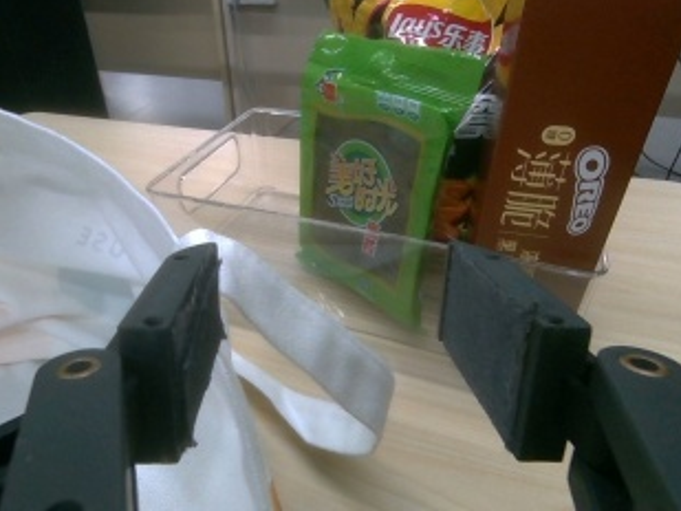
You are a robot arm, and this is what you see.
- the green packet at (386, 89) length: 13.8 cm
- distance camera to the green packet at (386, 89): 24.0 cm
